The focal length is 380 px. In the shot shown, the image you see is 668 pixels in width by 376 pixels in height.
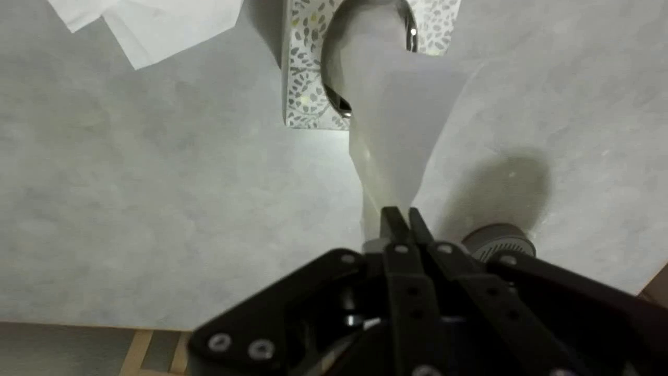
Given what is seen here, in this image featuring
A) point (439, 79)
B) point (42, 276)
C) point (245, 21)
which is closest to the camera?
point (439, 79)

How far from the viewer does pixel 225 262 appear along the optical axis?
54.4 centimetres

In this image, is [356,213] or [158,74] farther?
[356,213]

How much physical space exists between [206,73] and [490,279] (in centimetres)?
36.9

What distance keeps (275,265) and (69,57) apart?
346 millimetres

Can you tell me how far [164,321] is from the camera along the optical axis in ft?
1.981

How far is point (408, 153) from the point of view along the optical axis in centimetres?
16.7

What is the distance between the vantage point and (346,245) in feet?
1.771

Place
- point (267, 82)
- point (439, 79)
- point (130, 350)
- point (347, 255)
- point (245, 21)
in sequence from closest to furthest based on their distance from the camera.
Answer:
point (347, 255) < point (439, 79) < point (245, 21) < point (267, 82) < point (130, 350)

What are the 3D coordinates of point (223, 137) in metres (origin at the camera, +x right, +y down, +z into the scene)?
(-0.127, -0.060, 0.437)

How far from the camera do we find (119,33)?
1.193 ft

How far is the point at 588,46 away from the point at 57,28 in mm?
535

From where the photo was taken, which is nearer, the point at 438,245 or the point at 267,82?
the point at 438,245

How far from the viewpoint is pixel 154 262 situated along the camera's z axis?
1.757 ft

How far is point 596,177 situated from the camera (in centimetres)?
51.1

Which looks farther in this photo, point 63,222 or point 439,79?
point 63,222

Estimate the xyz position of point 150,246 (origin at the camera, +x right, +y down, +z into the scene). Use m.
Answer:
(-0.249, 0.076, 0.518)

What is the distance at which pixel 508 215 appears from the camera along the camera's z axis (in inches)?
21.06

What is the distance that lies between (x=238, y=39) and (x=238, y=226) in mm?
239

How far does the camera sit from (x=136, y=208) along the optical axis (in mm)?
482

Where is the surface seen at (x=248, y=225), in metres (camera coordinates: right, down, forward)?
(-0.115, 0.047, 0.510)

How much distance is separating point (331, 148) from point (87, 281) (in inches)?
15.79

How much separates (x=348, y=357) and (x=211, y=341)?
3.1 centimetres
